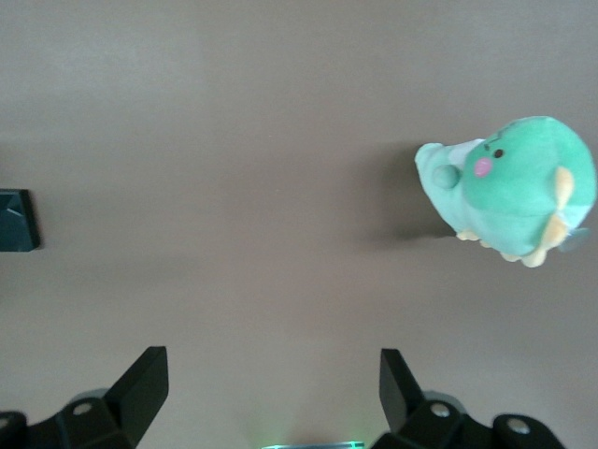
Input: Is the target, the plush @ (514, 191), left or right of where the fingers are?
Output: right
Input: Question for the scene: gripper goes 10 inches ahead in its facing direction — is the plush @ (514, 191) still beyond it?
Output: nope
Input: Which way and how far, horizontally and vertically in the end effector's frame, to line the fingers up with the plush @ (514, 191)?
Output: right 7.5 inches, then up 2.8 inches
